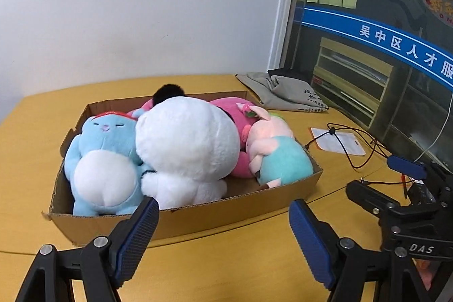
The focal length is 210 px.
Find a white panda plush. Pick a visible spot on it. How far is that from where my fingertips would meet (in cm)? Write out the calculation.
Where the fingertips would meet: pixel (223, 197), depth ≈ 13.1 cm
White panda plush: pixel (188, 149), depth ≈ 26.0 cm
Ahead = object depth − fingertip depth = 26.0 − 13.1 = 12.9 cm
Right of the fingertips ≈ -4.3 cm
Down from the fingertips ≈ -2.7 cm
Straight-line distance = √(ahead² + right² + down²) = √(12.9² + (-4.3)² + (-2.7)²) = 13.9 cm
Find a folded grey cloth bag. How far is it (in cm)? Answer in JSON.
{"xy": [284, 92], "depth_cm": 75.0}
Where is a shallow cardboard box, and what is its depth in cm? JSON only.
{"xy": [239, 210], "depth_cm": 30.3}
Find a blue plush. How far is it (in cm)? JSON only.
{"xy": [104, 160], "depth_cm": 26.0}
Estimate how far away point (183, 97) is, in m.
0.290
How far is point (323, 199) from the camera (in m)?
0.393
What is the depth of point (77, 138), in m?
0.284
